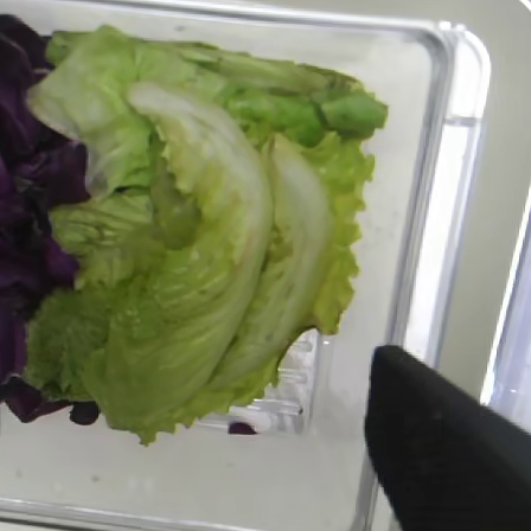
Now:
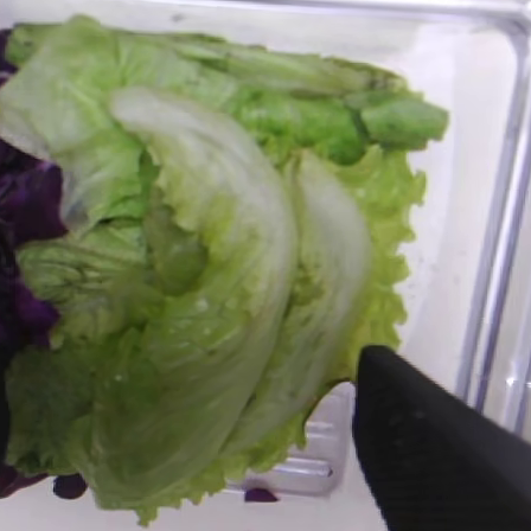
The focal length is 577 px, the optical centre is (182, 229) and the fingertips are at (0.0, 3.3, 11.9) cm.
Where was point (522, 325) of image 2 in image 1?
[438, 273]
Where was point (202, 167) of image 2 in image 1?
[197, 144]
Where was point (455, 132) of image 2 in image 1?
[391, 121]
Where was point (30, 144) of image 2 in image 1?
[63, 125]
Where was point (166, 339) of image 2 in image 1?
[166, 282]
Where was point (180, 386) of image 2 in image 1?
[178, 320]
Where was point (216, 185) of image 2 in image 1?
[208, 158]
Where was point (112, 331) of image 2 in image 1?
[123, 277]
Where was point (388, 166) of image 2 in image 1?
[345, 150]
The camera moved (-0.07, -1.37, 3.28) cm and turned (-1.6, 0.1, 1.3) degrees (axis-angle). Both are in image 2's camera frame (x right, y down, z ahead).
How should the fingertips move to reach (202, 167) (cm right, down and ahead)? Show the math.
In image 1: (197, 144)
Lens distortion: small
Without the rotation = (197, 144) rotated by (1.6, -0.1, -1.3) degrees = (194, 127)
Parallax in y = 127 - 167 = -40 px
Pixels from centre = 127 - 229 = -102 px
Depth = (focal length × move down - pixels from centre × move ahead) / parallax = (577 × (-1.37) - (-102) × 3.28) / (-40) = (-790.49 - (-334.56)) / (-40) = -455.93 / (-40) = 11.4 cm
Right of the camera = (x - centre x) × depth / focal length = (202 - 182) × 11.4 / 577 = 0.4 cm
Down from the camera = (y - centre y) × depth / focal length = (167 - 229) × 11.4 / 577 = -1.2 cm
Offset = (right, down, depth) - fingertips = (0.4, -1.2, 11.4) - (0.0, 3.3, 11.9) = (0.4, -4.5, -0.5) cm
If I closed now, would that point be between the fingertips? no
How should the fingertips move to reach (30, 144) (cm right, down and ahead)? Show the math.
In image 1: (63, 125)
Lens distortion: small
Without the rotation = (63, 125) rotated by (1.6, -0.1, -1.3) degrees = (59, 111)
Parallax in y = 111 - 144 = -33 px
Pixels from centre = 111 - 229 = -118 px
Depth = (focal length × move down - pixels from centre × move ahead) / parallax = (577 × (-1.37) - (-118) × 3.28) / (-33) = (-790.49 - (-387.04)) / (-33) = -403.45 / (-33) = 12.2 cm
Right of the camera = (x - centre x) × depth / focal length = (30 - 182) × 12.2 / 577 = -3.2 cm
Down from the camera = (y - centre y) × depth / focal length = (144 - 229) × 12.2 / 577 = -1.8 cm
Offset = (right, down, depth) - fingertips = (-3.2, -1.8, 12.2) - (0.0, 3.3, 11.9) = (-3.2, -5.1, 0.3) cm
If I closed now, would that point be between the fingertips? no
